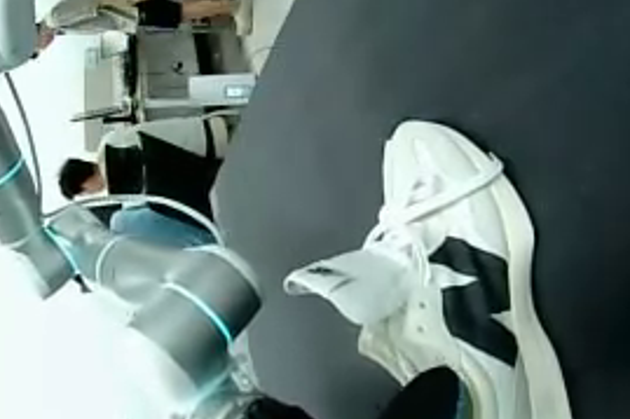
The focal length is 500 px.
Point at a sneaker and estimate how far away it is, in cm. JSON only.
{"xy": [439, 293], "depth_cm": 33.0}
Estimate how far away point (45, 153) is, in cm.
315.5
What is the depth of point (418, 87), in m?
0.441
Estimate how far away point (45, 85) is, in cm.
327.6
